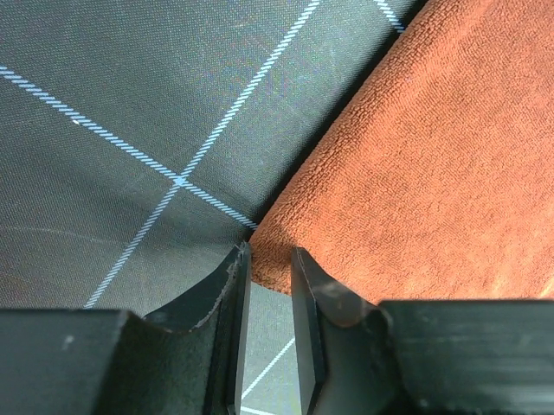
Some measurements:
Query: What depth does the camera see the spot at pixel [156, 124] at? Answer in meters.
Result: 0.126
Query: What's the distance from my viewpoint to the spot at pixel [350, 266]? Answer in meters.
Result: 0.176
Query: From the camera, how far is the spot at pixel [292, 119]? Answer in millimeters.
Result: 142
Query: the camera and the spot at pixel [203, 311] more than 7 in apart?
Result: no
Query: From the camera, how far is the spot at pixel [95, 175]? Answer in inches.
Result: 5.0
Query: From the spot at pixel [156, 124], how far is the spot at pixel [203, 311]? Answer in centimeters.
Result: 8.0
